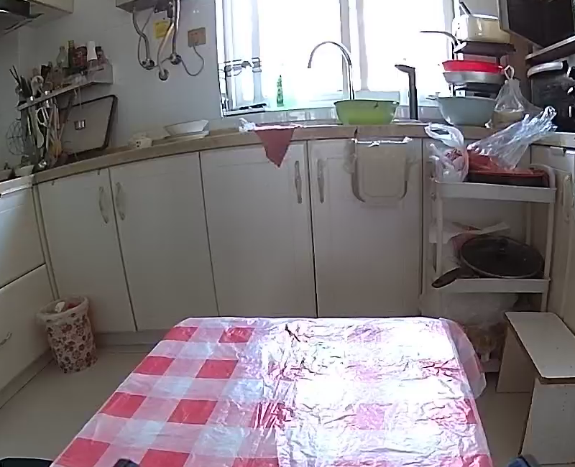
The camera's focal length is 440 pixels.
- For my depth test, please say which of point (x=238, y=241) and point (x=239, y=60) is the farther object.
- Looks like point (x=239, y=60).
- I need to know which of point (x=494, y=77) and point (x=471, y=417) is farther from the camera.
- Point (x=494, y=77) is the farther one.
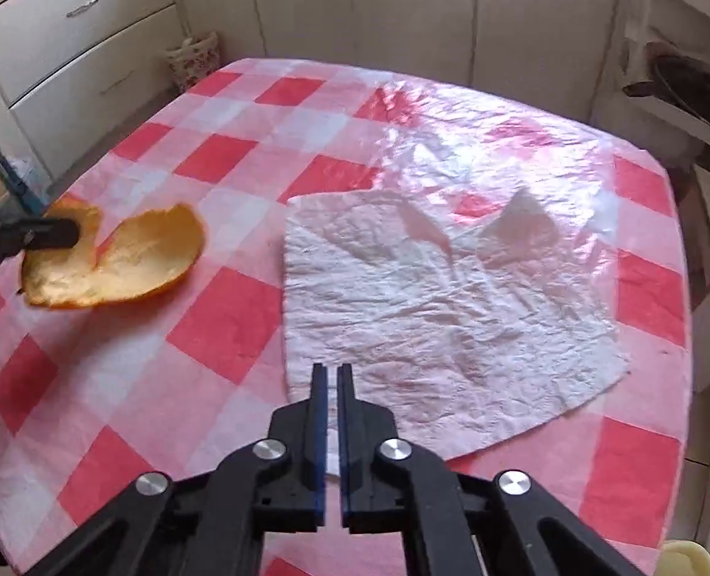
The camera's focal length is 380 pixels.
- For my depth test, please say which of point (x=310, y=434) and point (x=45, y=316) is the farther object.
- Looks like point (x=45, y=316).
- I need to know which of point (x=157, y=77) and point (x=357, y=270) is farther from the camera.
- Point (x=157, y=77) is the farther one.
